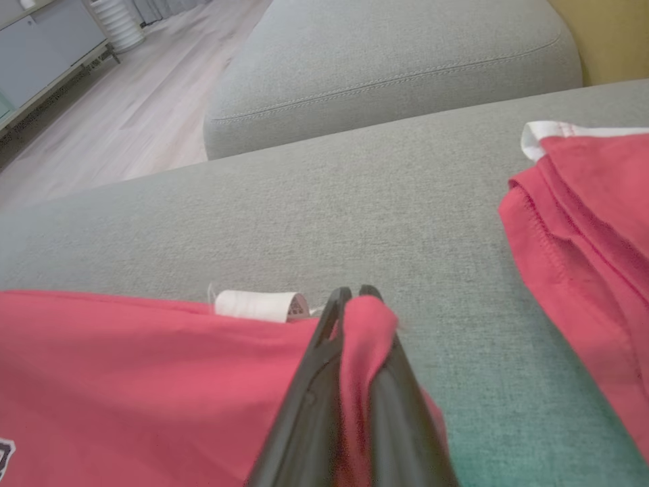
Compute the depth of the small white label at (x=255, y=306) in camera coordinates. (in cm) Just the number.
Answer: 11.6
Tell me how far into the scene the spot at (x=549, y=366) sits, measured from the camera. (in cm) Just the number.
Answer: 12.3
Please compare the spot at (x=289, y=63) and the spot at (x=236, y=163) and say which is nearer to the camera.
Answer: spot at (x=236, y=163)
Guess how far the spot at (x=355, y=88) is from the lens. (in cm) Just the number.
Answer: 45.5
